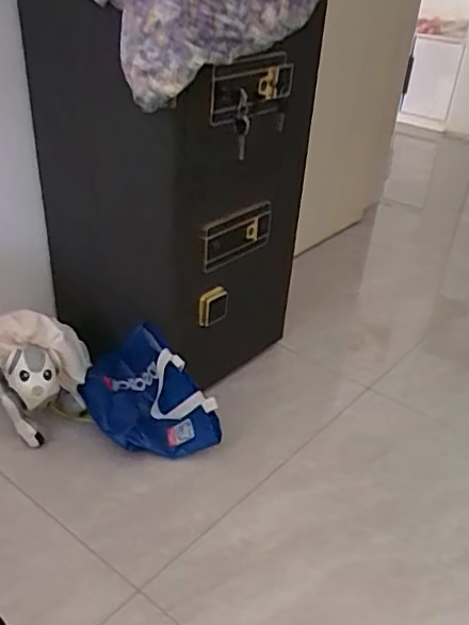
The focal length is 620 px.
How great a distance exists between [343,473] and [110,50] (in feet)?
3.103

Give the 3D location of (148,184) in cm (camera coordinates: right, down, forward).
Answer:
(-16.9, -24.6, 124.2)

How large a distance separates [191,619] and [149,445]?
0.420m

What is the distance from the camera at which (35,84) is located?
1.305 metres

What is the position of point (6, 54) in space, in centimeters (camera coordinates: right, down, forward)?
(-46.9, -52.3, 132.2)

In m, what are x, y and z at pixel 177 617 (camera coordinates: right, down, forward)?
(-0.097, 0.521, 0.999)

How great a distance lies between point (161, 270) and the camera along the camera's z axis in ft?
4.450

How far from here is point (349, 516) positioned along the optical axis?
4.037 feet

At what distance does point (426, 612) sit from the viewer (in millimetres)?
1050

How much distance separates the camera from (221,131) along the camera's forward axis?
1.162 meters

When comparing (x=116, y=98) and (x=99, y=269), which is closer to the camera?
(x=116, y=98)

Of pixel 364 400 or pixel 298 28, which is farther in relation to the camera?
pixel 364 400

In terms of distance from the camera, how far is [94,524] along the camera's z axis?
1152mm

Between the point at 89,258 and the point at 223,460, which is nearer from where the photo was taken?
the point at 223,460

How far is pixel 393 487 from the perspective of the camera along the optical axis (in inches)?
51.95

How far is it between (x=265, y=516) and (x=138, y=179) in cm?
71.6

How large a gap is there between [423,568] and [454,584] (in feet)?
0.195

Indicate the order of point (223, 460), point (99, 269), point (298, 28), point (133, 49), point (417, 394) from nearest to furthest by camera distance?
1. point (133, 49)
2. point (298, 28)
3. point (223, 460)
4. point (99, 269)
5. point (417, 394)

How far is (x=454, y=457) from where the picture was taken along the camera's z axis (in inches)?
55.95

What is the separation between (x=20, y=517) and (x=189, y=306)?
572 mm

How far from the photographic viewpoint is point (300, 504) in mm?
1241

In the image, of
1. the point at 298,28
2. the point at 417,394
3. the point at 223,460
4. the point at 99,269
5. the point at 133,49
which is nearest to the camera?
the point at 133,49

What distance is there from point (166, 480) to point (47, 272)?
2.065 feet
